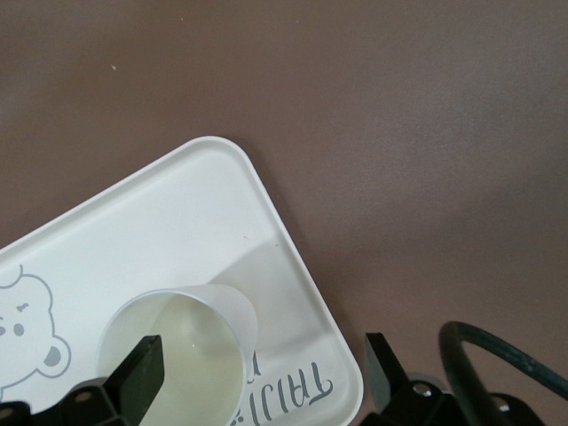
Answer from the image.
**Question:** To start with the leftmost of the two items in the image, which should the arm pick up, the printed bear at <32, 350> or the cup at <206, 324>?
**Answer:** the printed bear

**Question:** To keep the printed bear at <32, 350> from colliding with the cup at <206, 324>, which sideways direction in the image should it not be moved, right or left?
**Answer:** right

